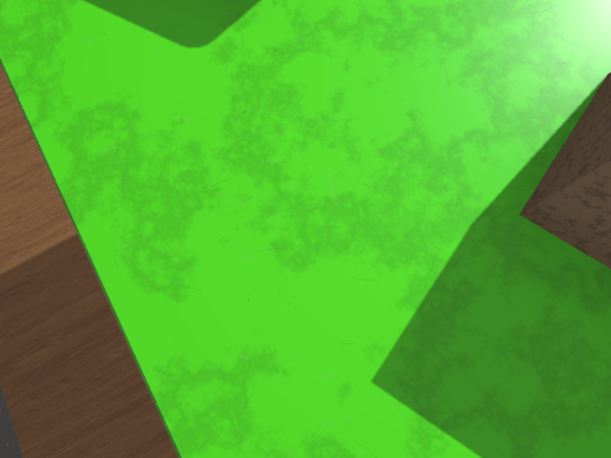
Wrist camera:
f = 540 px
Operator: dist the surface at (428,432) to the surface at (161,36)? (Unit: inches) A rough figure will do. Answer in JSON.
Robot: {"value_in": 9}
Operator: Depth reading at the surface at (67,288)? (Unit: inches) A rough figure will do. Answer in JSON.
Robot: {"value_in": 37}
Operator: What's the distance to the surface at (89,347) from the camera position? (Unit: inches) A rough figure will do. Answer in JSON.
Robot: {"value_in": 36}
